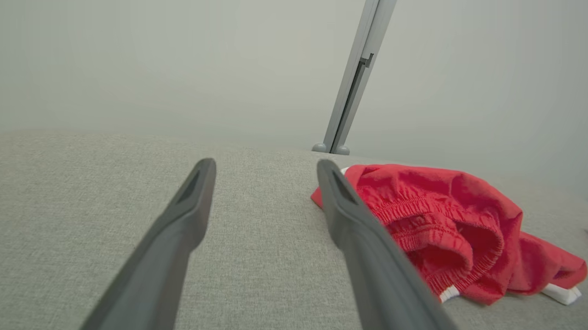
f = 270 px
what depth is the garment at column 451, row 217 at
Measure in inches.
It's roughly 9.6 inches from the lens.
camera to the surface at column 474, row 20 distance pls
Measure in inches.
25.5 inches from the camera.
How far back from the lens is the surface at column 556, row 70 in inches?
Looks like 29.2 inches.
Estimate the camera's range to the surface at column 230, row 328. Measure in inches.
The depth is 7.7 inches.
Which one is deeper in the image, the surface at column 572, row 19 or the surface at column 571, row 165?
That would be the surface at column 571, row 165.
Tell me how far it is between the garment at column 451, row 217 and the surface at column 571, row 165. Measure in inches.
About 42.3 inches apart.
